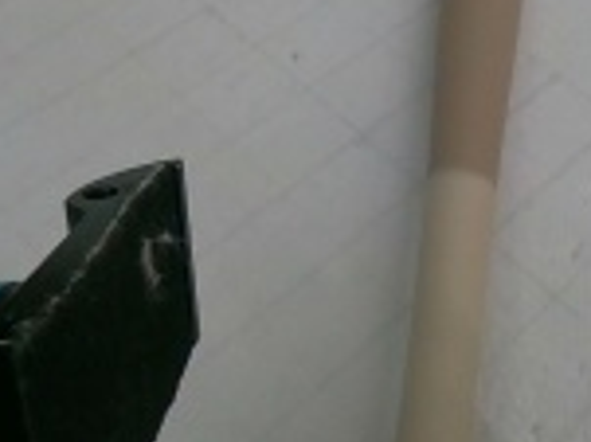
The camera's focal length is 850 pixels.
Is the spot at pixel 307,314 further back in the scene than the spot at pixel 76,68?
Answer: No.
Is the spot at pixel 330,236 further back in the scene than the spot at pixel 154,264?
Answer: Yes.
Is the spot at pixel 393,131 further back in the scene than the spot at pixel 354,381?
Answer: Yes.
